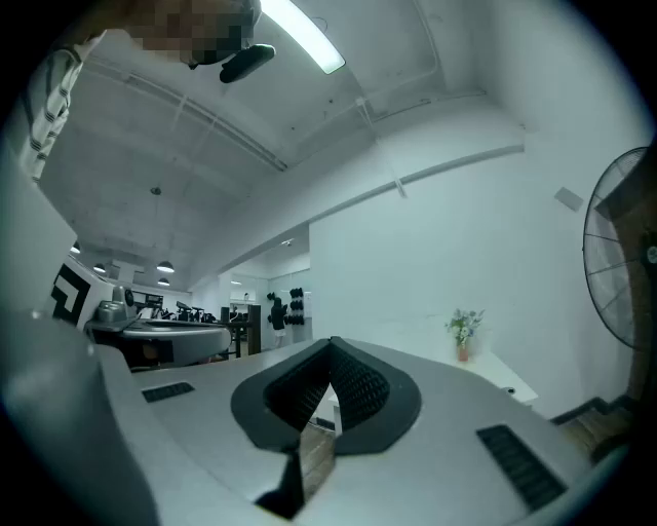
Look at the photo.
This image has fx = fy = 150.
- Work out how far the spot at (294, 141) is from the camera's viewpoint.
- about 1.95 meters
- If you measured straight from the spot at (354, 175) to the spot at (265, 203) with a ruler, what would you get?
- about 1.74 meters
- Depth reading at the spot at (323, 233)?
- about 1.65 meters
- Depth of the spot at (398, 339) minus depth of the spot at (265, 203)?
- about -1.55 meters
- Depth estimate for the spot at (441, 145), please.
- about 1.01 meters
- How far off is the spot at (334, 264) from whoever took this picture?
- about 1.47 meters
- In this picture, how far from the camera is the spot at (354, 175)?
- about 1.52 meters
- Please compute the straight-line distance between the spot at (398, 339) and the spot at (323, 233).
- about 1.22 meters
